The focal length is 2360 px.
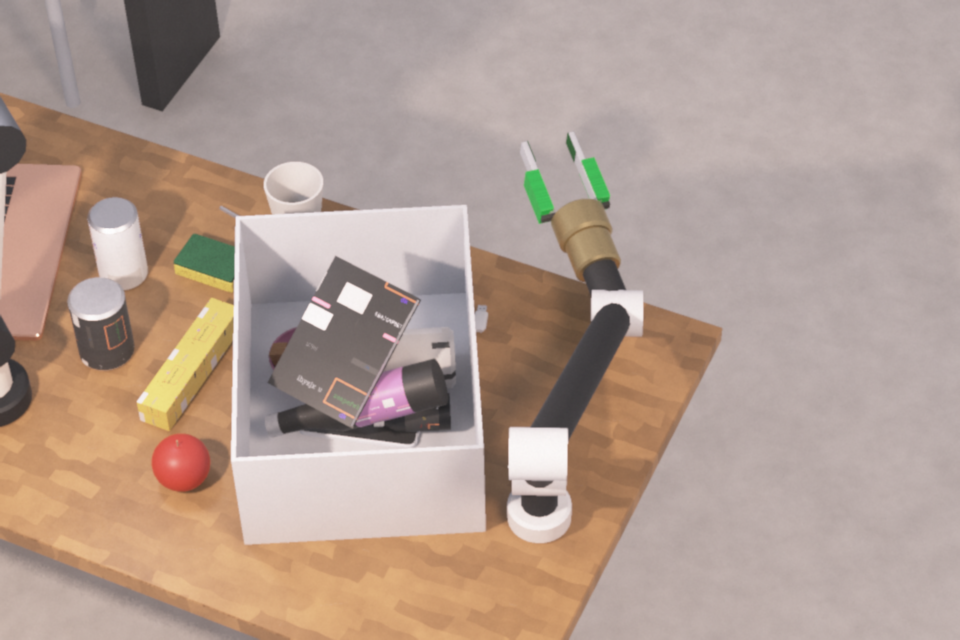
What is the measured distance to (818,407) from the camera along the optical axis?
398.6 cm

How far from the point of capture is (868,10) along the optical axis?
4635 mm

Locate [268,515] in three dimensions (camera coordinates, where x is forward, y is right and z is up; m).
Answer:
(2.884, -0.259, -0.239)

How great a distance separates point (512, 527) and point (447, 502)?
0.314 feet

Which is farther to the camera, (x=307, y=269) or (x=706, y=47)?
(x=706, y=47)

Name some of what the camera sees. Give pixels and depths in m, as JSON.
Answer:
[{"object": "sponge", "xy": [207, 262], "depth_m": 3.202}, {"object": "box", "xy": [188, 366], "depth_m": 3.065}]

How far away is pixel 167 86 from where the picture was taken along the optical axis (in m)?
4.46

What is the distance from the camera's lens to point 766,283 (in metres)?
4.17

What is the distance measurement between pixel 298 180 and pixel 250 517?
56.1cm

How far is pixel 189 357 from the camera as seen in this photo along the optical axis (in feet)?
10.09

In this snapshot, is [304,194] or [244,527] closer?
[244,527]

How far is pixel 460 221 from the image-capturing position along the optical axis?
10.113 feet

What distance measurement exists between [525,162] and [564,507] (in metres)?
0.52

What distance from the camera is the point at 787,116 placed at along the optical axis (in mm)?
4445

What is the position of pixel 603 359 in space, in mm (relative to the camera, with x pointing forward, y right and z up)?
(2888, 151, -48)

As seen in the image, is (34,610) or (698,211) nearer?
(34,610)

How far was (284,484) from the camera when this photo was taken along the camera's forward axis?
2.84m

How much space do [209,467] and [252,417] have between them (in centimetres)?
11.5
